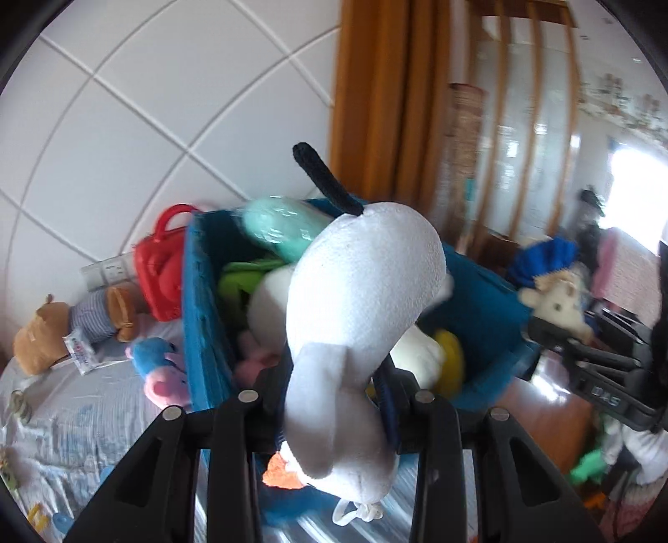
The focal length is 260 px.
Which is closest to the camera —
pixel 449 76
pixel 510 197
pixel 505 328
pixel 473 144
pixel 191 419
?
pixel 191 419

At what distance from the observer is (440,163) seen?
0.942m

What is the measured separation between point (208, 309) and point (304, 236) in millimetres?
173

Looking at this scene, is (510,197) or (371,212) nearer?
(371,212)

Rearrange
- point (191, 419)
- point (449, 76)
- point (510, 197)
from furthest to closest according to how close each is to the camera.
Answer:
point (510, 197)
point (449, 76)
point (191, 419)

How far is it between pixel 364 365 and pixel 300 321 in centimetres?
2.8

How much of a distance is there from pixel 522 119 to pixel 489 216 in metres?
0.619

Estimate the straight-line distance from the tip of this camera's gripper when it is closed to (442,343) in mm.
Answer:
287

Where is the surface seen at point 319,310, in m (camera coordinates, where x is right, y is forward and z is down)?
(-0.005, 0.089, 0.010)

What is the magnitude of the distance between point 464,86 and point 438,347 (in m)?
1.214

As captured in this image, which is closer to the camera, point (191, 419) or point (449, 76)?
point (191, 419)

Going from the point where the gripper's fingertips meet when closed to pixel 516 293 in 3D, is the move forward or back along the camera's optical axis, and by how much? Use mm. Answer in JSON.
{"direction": "forward", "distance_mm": 166}

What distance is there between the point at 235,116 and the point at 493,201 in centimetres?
133.1

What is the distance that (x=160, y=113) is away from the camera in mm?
454

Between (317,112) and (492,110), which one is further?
(492,110)

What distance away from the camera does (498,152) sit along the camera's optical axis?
1038 mm

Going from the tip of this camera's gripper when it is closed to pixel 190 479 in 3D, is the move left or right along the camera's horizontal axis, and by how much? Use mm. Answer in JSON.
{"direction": "left", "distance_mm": 42}

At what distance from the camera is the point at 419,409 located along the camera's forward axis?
72 millimetres

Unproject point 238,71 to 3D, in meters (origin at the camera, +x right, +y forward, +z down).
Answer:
(-0.267, 0.504, -0.597)

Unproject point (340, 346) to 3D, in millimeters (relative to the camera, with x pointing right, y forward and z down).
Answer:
(3, 87, 22)

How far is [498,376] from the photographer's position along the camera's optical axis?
193mm

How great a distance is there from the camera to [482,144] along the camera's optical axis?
106.5 cm

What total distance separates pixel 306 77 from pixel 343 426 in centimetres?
88.1

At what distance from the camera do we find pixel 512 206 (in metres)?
1.096

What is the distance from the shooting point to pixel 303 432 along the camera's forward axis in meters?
0.070

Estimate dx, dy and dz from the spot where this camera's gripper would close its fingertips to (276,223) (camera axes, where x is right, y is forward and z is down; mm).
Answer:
(-83, 234, -122)

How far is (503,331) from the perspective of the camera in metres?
0.318
